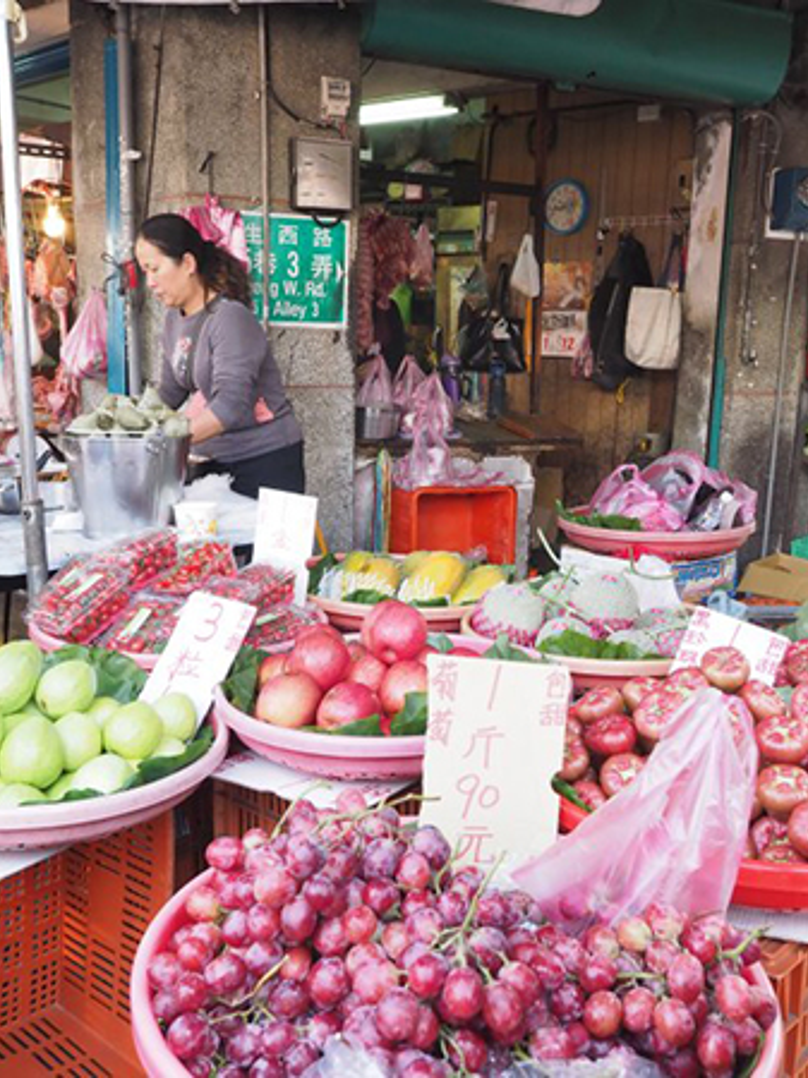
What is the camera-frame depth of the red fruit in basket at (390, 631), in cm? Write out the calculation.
Opposite edges: (361, 631), (427, 631)
Real span parallel to the image plane ≈ 14.0 cm
Apparent span = 427 − 361 = 66 px
Focal length ≈ 1050 px
Depth = focal length × real span / apparent span = 1050 × 14.0 / 66 = 222.7 cm
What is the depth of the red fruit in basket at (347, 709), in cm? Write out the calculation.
Opposite edges: (315, 722), (379, 699)
Real span parallel to the image plane ≈ 12.6 cm
Apparent span = √((379 − 315)² + (722 − 699)²) = 68 px
Depth = focal length × real span / apparent span = 1050 × 12.6 / 68 = 194.6 cm
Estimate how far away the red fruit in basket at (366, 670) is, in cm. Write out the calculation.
Opposite edges: (351, 652), (387, 667)
Real span parallel to the image plane ≈ 8.0 cm
Apparent span = √((387 − 351)² + (667 − 652)²) = 39 px
Depth = focal length × real span / apparent span = 1050 × 8.0 / 39 = 215.4 cm
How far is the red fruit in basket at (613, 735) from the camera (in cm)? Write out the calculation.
Opposite edges: (582, 735), (637, 735)
Real span parallel to the image plane ≈ 9.9 cm
Apparent span = 637 − 582 = 55 px
Depth = focal length × real span / apparent span = 1050 × 9.9 / 55 = 189.0 cm
